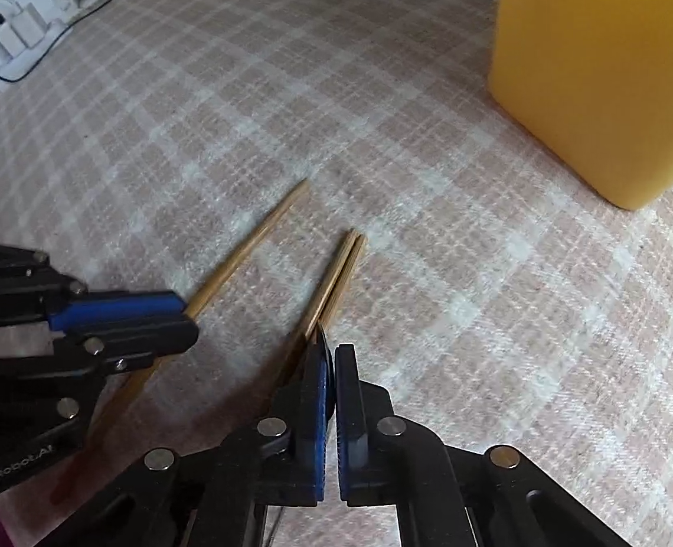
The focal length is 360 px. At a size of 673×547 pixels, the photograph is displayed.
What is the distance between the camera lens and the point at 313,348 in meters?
0.12

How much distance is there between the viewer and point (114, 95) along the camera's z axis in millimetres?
214

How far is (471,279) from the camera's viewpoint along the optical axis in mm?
143

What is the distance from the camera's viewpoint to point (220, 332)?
0.15 meters

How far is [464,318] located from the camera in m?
0.14

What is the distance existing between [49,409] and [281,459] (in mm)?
68

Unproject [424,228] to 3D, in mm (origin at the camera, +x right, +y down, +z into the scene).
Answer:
(38, -19, 152)

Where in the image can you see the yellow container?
[627,64]

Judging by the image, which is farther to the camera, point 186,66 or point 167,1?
point 167,1

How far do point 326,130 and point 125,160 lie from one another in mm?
125

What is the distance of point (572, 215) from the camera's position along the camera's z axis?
14.6cm

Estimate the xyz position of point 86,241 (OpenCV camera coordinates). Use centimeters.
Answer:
(-14.3, -1.7, 17.1)

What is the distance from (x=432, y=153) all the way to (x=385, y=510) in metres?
0.16

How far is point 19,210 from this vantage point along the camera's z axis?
19.1 centimetres

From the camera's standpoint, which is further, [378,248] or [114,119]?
[114,119]

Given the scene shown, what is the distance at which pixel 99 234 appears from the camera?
0.17 m

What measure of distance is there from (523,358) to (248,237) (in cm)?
12.9

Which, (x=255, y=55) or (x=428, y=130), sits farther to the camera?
(x=255, y=55)
